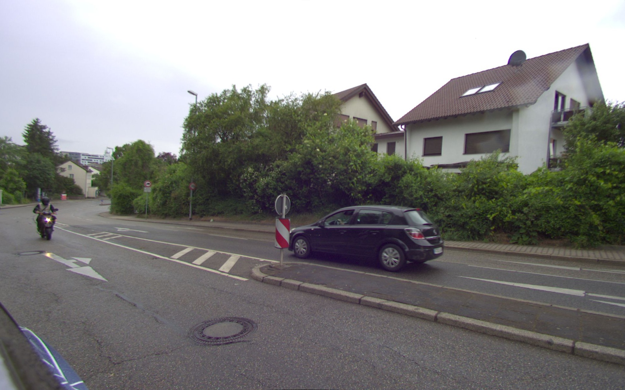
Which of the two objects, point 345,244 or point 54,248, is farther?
point 54,248

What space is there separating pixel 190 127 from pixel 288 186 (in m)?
10.1

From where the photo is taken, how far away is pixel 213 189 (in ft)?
83.4

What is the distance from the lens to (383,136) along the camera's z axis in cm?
2979

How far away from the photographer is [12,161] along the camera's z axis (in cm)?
7461

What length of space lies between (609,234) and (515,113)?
11.1 m

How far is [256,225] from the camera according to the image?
21120 mm

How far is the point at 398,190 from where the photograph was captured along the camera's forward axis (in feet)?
49.3

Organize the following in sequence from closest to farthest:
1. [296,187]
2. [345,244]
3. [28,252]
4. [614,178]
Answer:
[345,244]
[28,252]
[614,178]
[296,187]

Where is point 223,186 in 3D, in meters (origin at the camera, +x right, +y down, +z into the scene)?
(-6.50, -0.54, 25.10)

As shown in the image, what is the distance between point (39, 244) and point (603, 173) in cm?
1907

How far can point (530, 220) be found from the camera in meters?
11.4

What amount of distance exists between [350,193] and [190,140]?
13261mm

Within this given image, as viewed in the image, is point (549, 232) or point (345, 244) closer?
point (345, 244)

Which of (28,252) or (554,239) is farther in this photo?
(554,239)

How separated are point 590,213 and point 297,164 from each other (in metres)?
12.1

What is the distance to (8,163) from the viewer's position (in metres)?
73.9

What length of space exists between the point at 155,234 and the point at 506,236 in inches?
591

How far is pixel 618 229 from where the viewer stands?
1005 centimetres

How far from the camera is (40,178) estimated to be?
78129 mm

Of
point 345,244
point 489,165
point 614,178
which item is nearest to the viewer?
point 345,244

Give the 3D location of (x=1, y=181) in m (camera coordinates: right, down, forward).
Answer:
(-63.84, -2.52, 67.72)

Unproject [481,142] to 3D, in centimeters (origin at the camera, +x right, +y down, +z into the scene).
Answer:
(1138, -330, 2123)
